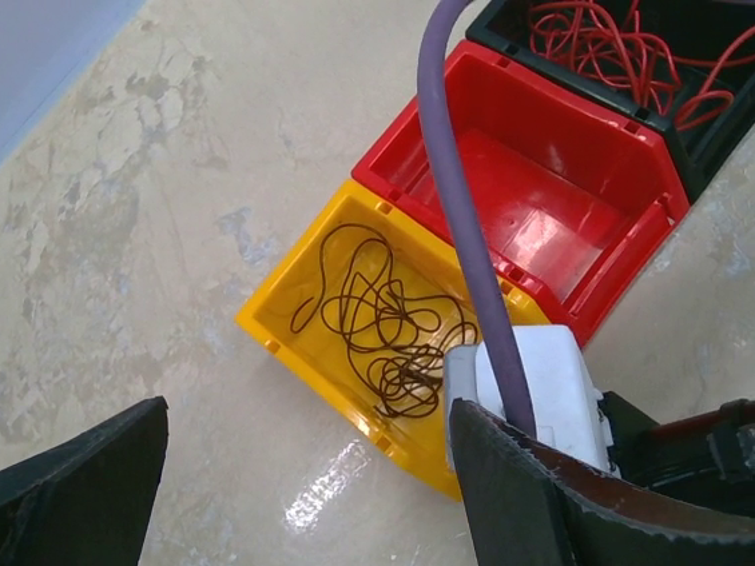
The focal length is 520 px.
How far ahead of the fingertips is the yellow box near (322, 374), measured along the gripper's pointing direction?
a) 11.2 cm
b) 5.2 cm
c) 23.9 cm
a
If the gripper moves 70 cm in the direction it points, is it still short of the black bin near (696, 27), or not?
a) Yes
b) No
b
Side of the black bin with respect to the end effector: left or right?
a) right
b) left
a
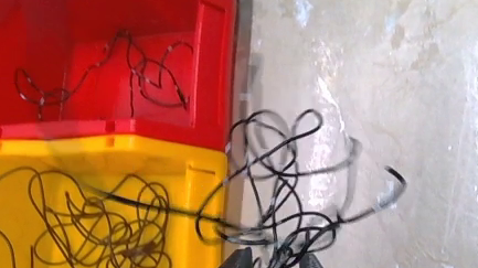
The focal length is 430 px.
How far ahead of the fingertips is the yellow bin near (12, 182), measured along the gripper's pointing direction?
a) 63.4 cm
b) 23.0 cm
c) 13.9 cm
d) 38.2 cm
c
Side of the yellow bin with respect to the end effector: left or right?
a) right
b) left
b
